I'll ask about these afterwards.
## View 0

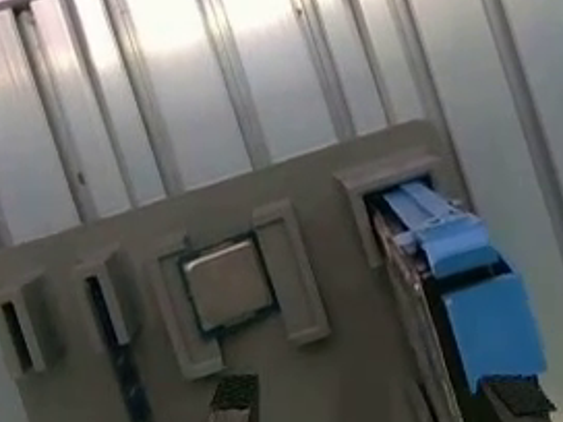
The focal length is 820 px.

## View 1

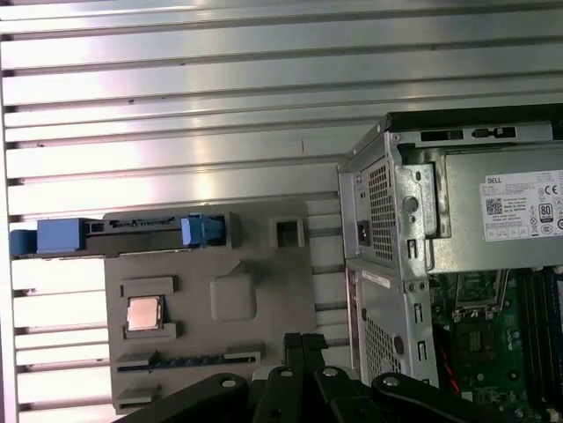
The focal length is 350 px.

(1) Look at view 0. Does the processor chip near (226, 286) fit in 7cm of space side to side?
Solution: Yes.
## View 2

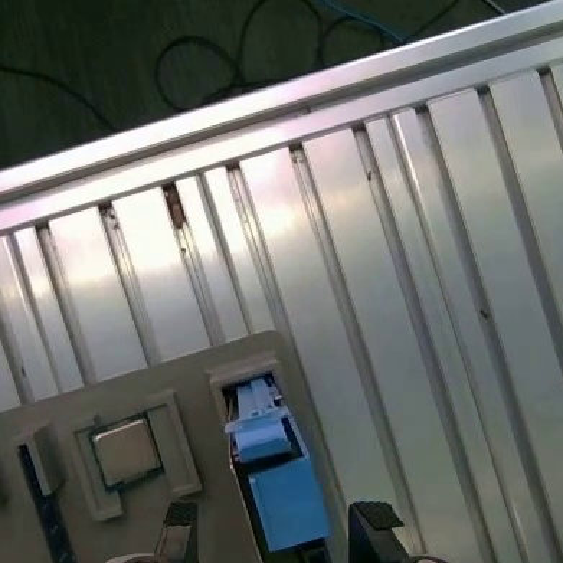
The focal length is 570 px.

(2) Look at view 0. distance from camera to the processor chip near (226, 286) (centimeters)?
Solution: The depth is 34.7cm.
